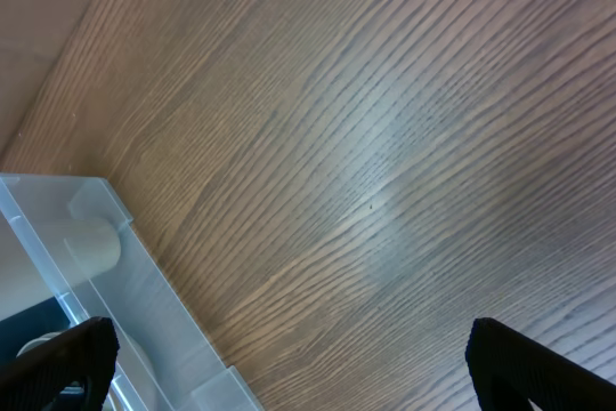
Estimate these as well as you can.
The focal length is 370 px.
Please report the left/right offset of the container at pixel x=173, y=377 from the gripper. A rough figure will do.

14 centimeters left

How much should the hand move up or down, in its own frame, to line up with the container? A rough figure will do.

30 centimeters down

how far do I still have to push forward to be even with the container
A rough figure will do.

25 centimeters

